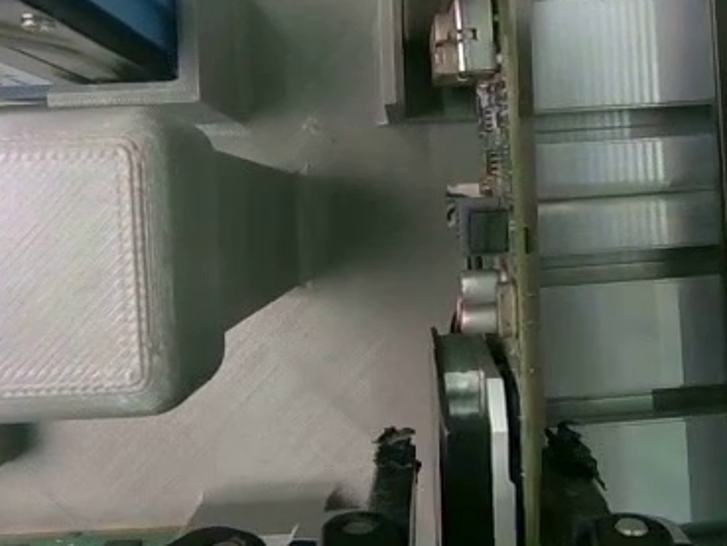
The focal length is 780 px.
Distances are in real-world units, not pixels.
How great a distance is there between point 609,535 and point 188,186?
0.070 m

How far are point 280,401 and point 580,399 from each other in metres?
0.083

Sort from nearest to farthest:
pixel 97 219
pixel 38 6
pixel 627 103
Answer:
pixel 97 219, pixel 38 6, pixel 627 103

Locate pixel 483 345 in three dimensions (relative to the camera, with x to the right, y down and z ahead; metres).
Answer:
(0.023, 0.014, 0.144)

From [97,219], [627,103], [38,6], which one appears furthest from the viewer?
[627,103]

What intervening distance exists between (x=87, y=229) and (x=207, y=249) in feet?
0.040

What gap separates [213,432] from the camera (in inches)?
8.57

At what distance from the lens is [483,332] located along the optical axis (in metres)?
0.145

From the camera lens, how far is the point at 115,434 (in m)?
0.219

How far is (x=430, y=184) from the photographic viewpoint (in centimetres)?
20.8

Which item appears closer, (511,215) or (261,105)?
(511,215)

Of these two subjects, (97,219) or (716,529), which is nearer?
(97,219)

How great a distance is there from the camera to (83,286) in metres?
0.071

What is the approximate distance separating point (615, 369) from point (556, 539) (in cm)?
9.8

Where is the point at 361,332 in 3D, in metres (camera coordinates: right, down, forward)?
(0.000, 0.016, 0.213)

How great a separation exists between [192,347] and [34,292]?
14 millimetres

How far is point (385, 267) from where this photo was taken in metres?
0.211

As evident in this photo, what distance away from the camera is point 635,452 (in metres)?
0.215

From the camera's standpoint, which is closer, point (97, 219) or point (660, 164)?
point (97, 219)

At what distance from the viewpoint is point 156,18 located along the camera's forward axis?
0.162 metres

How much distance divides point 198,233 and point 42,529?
0.177 metres

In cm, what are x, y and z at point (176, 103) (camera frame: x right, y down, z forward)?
(-4.1, -3.7, 17.3)

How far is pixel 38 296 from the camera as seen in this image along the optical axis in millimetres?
71
